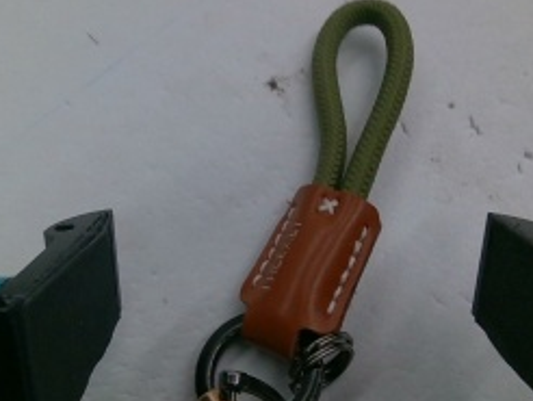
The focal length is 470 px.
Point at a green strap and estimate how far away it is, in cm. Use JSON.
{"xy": [373, 14], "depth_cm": 13.9}
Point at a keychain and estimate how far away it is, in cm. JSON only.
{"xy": [304, 276], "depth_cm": 10.3}
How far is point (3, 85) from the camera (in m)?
0.137
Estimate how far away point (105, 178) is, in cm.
12.6
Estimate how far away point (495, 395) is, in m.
0.107
